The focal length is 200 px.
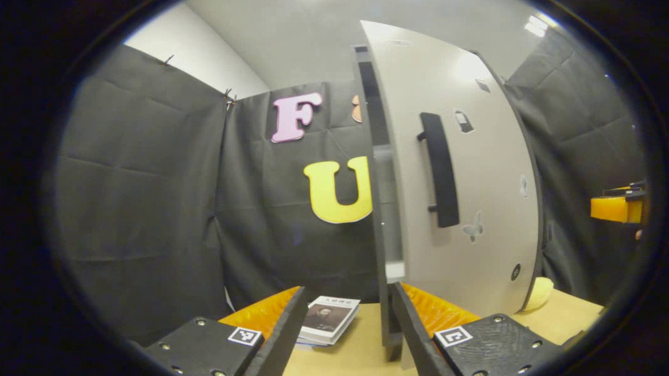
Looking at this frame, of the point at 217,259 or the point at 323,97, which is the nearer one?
the point at 217,259

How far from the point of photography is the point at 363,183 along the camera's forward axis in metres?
0.89

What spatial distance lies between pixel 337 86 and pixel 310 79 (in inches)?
69.20

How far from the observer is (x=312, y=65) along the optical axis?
2152 millimetres

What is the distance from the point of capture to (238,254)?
91.2cm

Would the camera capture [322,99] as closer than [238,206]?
No

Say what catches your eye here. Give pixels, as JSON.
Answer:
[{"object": "wooden table", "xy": [351, 372]}]

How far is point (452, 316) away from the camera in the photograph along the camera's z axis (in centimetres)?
7.7

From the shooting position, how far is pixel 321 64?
213.2 centimetres

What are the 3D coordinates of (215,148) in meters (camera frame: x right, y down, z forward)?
(-0.691, -0.261, 0.982)

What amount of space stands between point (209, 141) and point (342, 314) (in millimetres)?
1165

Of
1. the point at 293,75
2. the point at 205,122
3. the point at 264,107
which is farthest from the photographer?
the point at 293,75

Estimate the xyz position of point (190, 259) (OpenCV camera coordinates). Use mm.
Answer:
(-677, 367, 690)

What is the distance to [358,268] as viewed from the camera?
825 millimetres

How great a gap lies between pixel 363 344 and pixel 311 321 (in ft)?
0.68

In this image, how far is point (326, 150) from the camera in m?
0.98

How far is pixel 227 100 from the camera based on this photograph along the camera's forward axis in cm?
113.7

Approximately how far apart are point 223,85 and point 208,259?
69.94 inches
